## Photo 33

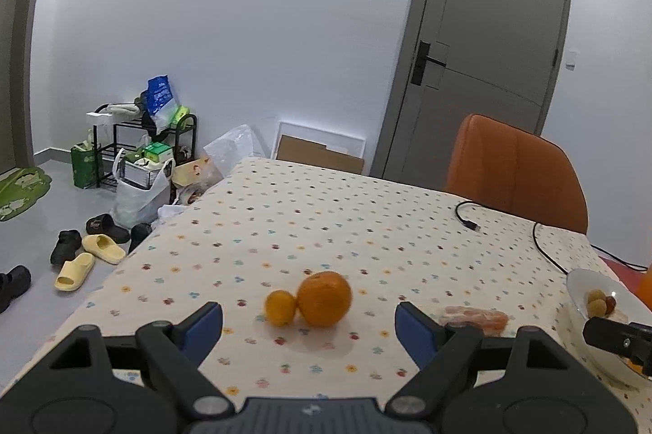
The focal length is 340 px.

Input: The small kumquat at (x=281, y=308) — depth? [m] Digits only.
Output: 0.232
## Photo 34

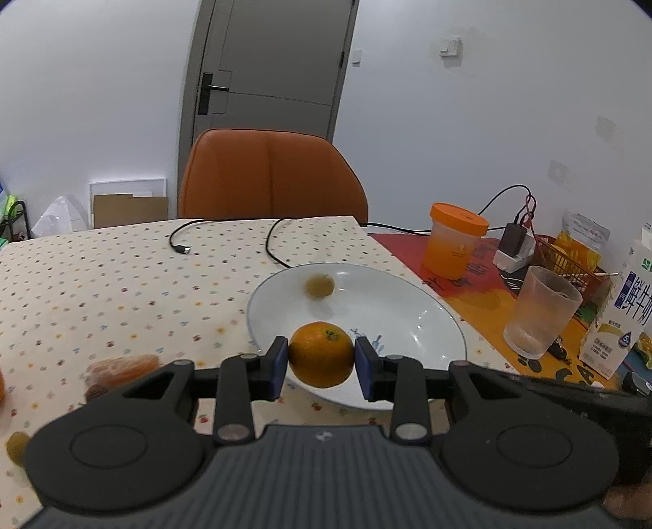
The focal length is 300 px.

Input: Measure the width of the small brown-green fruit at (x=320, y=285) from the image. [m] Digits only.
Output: 0.033
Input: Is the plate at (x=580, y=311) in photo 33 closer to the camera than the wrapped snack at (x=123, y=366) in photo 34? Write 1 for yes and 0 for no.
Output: 0
